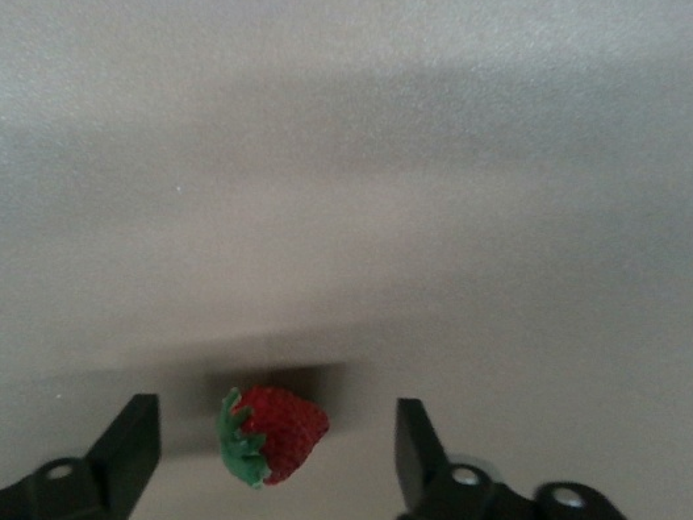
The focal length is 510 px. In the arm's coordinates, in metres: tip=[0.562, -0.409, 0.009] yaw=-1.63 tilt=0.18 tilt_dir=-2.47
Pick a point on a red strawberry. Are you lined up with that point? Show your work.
Red strawberry: pixel (271, 428)
Spot straight below the gripper: (277, 435)
Gap right in the image ≈ -0.002 m
Gap up in the image ≈ 0.008 m
Image right, in the arm's axes = (cos(yaw), sin(yaw)) = (cos(-1.63), sin(-1.63)) = (-0.059, -0.998)
Image up, in the arm's axes = (-sin(yaw), cos(yaw)) = (0.998, -0.059)
Move = gap right × image right + gap up × image up = -0.002 × (-0.059, -0.998) + 0.008 × (0.998, -0.059) = (0.008, 0.002) m
New position = tip + move = (0.562, -0.409) + (0.008, 0.002) = (0.570, -0.407) m
Distance to move = √(0.008² + 0.002²) = 0.008 m
Lined up (within 0.02 m)? 0.008 < 0.02, so yes
